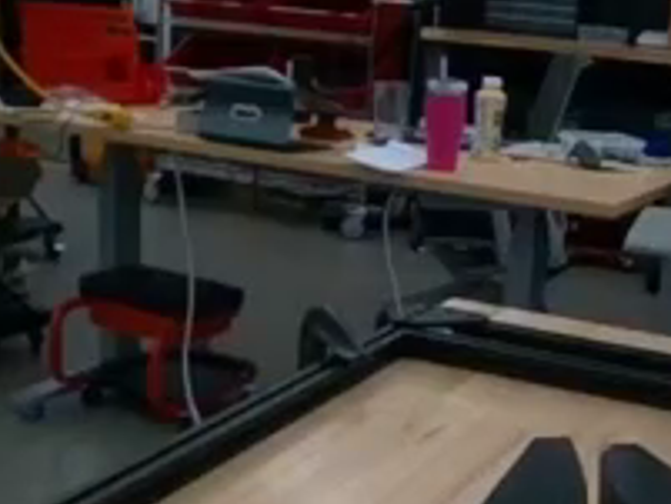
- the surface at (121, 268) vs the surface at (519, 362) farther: The surface at (121, 268)
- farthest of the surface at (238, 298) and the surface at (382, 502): The surface at (238, 298)
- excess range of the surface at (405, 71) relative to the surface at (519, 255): 9 feet
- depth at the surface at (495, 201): 7 feet
